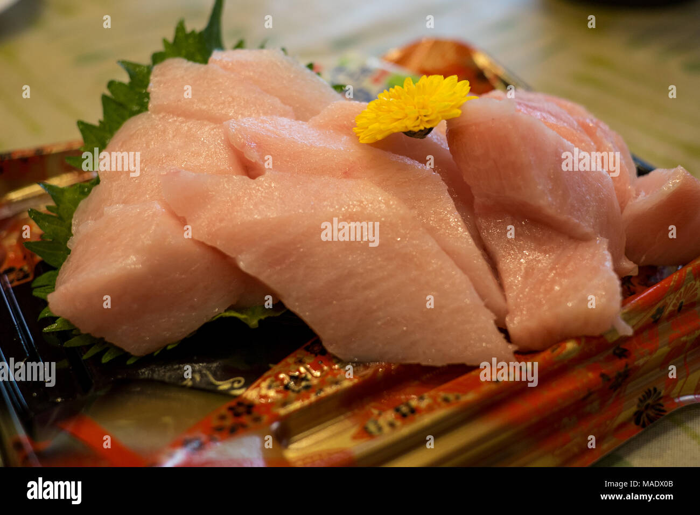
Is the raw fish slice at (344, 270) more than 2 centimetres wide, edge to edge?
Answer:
yes
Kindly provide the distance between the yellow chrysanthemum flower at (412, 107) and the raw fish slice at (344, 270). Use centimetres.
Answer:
3.8 centimetres
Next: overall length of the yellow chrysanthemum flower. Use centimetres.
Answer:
2.7 centimetres
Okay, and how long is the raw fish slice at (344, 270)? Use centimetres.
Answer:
8.3 centimetres
